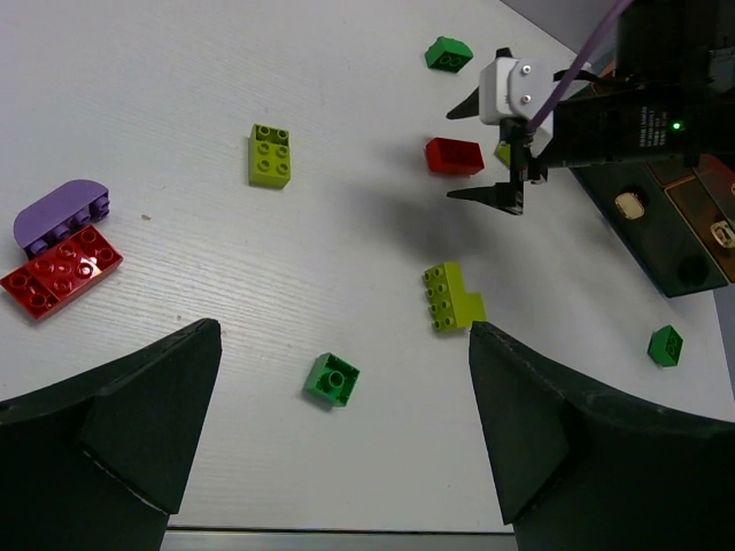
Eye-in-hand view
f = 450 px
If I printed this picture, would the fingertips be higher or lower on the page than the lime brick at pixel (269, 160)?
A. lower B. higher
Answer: A. lower
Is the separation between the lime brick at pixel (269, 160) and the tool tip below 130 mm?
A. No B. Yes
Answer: A. No
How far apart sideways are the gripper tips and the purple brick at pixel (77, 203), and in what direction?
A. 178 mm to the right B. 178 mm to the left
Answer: B. 178 mm to the left
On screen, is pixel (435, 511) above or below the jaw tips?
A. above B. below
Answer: B. below
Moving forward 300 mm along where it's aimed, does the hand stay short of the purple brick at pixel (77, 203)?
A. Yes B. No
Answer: B. No
